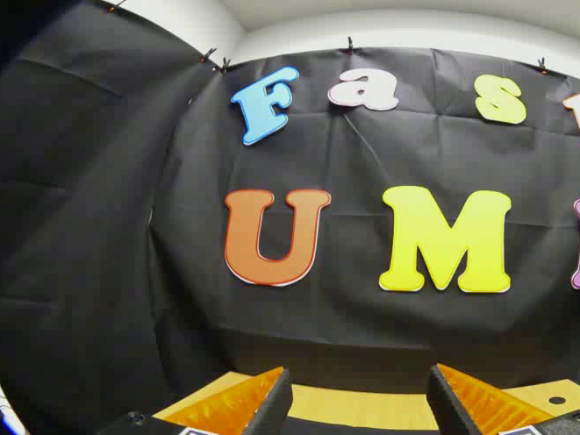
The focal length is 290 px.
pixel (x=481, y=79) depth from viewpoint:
69.8 cm
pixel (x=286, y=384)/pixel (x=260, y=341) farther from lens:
pixel (x=260, y=341)
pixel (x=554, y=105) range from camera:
59.0 cm
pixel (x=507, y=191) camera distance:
59.0 cm
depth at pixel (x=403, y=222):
64.9 cm
